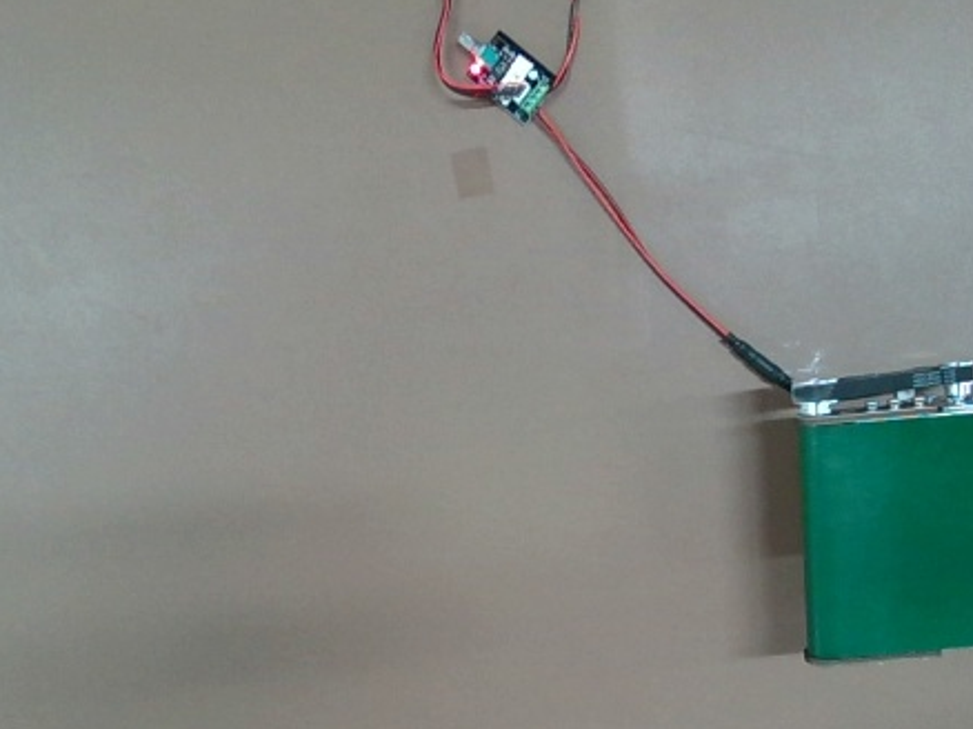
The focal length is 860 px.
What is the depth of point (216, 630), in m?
0.610
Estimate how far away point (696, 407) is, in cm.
58.1
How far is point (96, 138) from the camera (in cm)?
55.8
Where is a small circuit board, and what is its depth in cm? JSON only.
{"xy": [520, 76], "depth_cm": 54.2}
